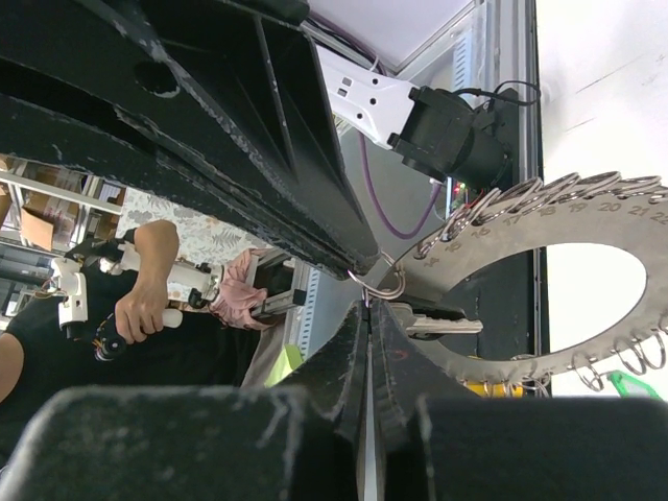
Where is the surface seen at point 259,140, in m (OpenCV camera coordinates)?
(-0.021, -0.031, 0.131)

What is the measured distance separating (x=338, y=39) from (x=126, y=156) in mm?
725

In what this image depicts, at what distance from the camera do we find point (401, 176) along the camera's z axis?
697mm

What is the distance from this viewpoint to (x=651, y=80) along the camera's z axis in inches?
14.81

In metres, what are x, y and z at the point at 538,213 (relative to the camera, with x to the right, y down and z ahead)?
(0.070, -0.013, 0.148)

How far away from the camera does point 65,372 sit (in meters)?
1.03

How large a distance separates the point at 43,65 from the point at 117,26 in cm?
1.7

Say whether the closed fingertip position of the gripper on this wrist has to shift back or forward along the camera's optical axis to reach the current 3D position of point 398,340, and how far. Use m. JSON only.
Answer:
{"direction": "back", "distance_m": 0.046}

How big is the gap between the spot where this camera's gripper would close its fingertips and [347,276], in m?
0.01

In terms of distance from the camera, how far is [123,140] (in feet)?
0.37

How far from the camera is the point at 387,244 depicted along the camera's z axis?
2.218 ft

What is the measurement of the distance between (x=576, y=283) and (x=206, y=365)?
2.994ft

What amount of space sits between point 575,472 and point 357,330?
0.08 meters

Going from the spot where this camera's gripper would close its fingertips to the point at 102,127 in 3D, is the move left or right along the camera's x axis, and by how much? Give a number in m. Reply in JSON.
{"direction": "left", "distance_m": 0.067}

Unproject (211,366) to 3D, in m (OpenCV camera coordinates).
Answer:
(-0.289, 0.278, 1.101)

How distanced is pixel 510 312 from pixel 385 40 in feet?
1.78

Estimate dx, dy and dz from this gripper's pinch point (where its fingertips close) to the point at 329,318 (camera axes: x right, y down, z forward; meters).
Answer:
(-0.019, 0.097, 0.619)

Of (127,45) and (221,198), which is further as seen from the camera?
(221,198)

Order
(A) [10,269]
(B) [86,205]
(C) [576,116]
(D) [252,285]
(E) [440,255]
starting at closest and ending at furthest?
(E) [440,255] → (C) [576,116] → (D) [252,285] → (B) [86,205] → (A) [10,269]

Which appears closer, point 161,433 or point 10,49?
point 161,433

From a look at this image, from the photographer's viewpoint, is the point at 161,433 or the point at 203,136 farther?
the point at 203,136

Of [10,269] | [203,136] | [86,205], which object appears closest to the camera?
[203,136]

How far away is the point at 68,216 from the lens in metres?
2.63

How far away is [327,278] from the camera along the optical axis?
821 mm

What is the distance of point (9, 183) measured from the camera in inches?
93.86

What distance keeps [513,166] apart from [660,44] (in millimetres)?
171

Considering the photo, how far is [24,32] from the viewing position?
0.299ft
